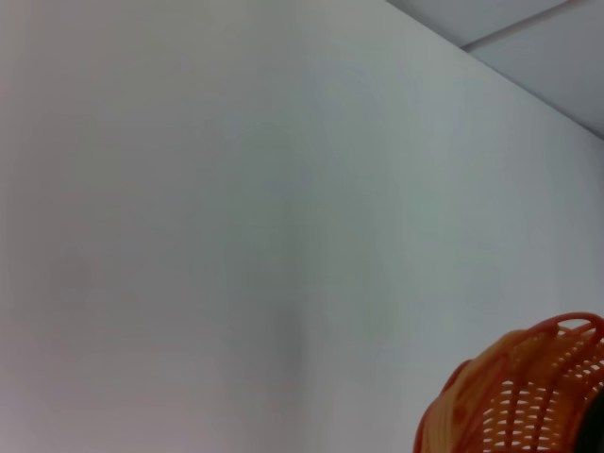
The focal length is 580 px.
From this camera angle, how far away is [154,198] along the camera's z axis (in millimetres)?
290

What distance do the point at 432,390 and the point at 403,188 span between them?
0.146 metres

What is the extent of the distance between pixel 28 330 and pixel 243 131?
155 mm

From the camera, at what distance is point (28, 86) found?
0.256 m

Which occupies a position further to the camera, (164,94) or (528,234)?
(528,234)

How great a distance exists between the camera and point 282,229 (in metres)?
0.340

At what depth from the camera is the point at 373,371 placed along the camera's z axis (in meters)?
0.377

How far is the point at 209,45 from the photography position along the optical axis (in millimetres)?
323

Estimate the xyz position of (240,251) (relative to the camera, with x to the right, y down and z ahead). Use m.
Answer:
(-0.034, 0.010, 0.319)

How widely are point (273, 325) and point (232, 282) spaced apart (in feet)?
0.118

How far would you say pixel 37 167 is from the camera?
0.255m

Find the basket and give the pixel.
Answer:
[528, 397]

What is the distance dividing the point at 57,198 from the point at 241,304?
0.357ft

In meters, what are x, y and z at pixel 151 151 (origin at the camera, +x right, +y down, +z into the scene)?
(-0.075, -0.041, 0.292)

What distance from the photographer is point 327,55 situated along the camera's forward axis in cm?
38.5

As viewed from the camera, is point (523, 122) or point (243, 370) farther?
point (523, 122)

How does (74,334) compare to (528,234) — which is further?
(528,234)

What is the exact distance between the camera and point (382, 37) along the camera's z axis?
42.5cm
